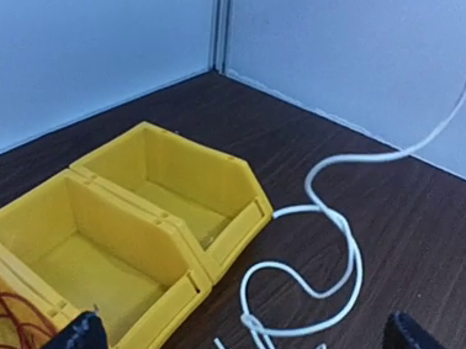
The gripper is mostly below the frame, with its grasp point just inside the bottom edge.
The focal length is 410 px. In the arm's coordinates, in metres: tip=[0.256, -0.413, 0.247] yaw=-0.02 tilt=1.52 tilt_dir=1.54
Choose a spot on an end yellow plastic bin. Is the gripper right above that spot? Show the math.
End yellow plastic bin: at (200, 188)
Spot straight below the gripper: below the image
Error right in the image: about -0.032 m
Error up in the image: about 0.321 m
Image right, in the arm's axes = (cos(yaw), sin(yaw)) = (cos(-0.02), sin(-0.02)) = (1.000, -0.020)
Image up, in the arm's axes = (-sin(yaw), cos(yaw)) = (0.020, 1.000)
Move = error right * image right + error up * image up = -0.032 * (1.000, -0.020) + 0.321 * (0.020, 1.000) = (-0.026, 0.322) m
Target = tip + move = (0.256, -0.413) + (-0.026, 0.322) = (0.230, -0.091) m
Distance to move = sqrt((-0.026)^2 + 0.322^2) = 0.323 m
Lined up (within 0.02 m)? 0.323 >= 0.02, so no
